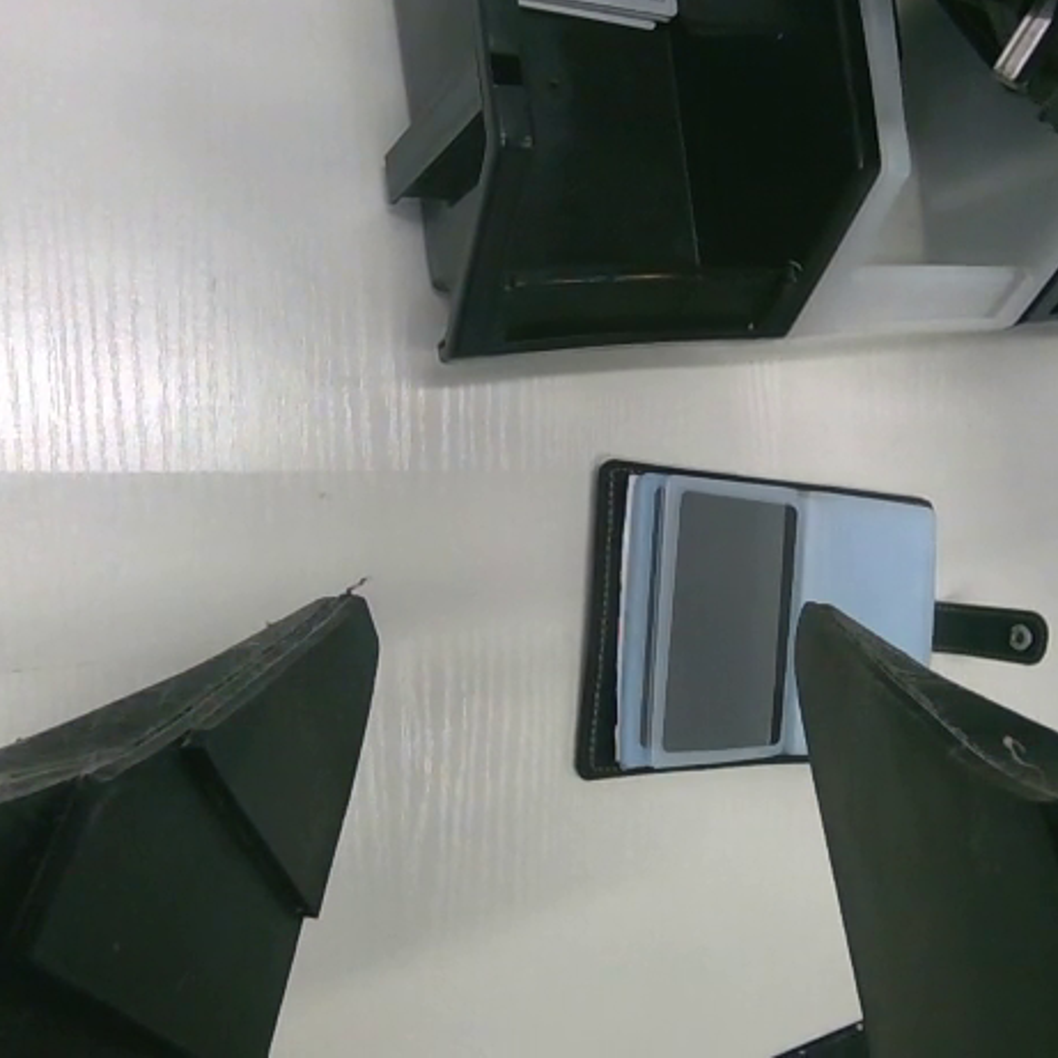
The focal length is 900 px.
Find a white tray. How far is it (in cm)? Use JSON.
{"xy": [965, 184], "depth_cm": 35.8}
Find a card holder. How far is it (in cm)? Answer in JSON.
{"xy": [772, 623], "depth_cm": 31.8}
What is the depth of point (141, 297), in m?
0.229
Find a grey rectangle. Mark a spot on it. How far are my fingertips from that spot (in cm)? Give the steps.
Where the fingertips would meet: pixel (581, 613), depth ≈ 15.0 cm
Grey rectangle: pixel (724, 623), depth ≈ 30.6 cm
Forward = object depth − fingertip depth = 30.6 − 15.0 = 15.6 cm
Right of the fingertips ≈ 4.4 cm
Down from the fingertips ≈ 2.0 cm
Distance = √(forward² + right² + down²) = √(15.6² + 4.4² + 2.0²) = 16.3 cm
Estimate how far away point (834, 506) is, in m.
0.333
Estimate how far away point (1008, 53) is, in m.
0.232
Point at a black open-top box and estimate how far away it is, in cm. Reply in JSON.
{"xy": [646, 150], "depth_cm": 30.3}
